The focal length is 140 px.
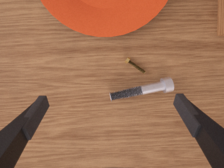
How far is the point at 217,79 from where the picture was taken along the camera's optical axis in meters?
0.243

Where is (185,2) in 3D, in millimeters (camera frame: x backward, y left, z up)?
(-235, -121, 136)

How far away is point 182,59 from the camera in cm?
24.0

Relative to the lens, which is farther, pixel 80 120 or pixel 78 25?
pixel 80 120

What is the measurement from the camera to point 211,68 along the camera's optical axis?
0.794 ft

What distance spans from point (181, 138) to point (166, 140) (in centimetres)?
2.8

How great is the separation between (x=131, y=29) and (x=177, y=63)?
0.098 m

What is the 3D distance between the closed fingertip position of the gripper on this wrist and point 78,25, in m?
0.157

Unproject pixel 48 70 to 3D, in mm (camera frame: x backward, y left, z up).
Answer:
(-238, 107, 22)

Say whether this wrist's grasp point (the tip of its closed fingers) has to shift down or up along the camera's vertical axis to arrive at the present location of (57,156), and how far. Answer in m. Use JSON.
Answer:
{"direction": "down", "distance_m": 0.114}

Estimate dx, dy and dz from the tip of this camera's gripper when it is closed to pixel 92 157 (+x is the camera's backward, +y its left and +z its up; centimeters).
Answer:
(-13.4, 3.4, -11.7)

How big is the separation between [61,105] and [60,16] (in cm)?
14.4

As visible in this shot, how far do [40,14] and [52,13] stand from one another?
31mm

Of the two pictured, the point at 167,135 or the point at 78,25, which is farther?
the point at 167,135

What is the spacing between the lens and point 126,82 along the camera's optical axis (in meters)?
0.241

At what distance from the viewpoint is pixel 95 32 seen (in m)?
0.221

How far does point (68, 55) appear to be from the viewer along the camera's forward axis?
237mm

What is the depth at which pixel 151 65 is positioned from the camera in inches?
9.46

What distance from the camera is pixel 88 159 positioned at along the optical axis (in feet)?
0.817

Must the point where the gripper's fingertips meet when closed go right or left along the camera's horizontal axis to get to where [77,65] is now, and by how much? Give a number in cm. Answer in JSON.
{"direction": "left", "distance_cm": 5.7}

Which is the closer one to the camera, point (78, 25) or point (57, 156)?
point (78, 25)

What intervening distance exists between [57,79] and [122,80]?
0.111 m

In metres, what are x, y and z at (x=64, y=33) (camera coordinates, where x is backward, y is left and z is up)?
(-0.235, 0.080, 0.084)

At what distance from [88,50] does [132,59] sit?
0.075m

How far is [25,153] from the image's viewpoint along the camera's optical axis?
0.809 feet
